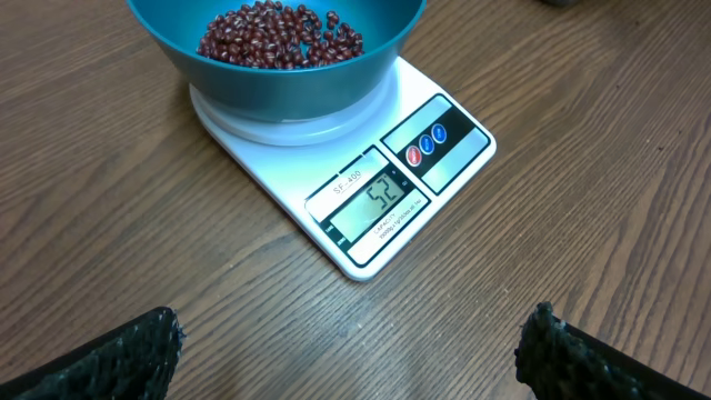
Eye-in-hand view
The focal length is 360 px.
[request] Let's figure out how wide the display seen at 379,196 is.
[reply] 2.1 cm
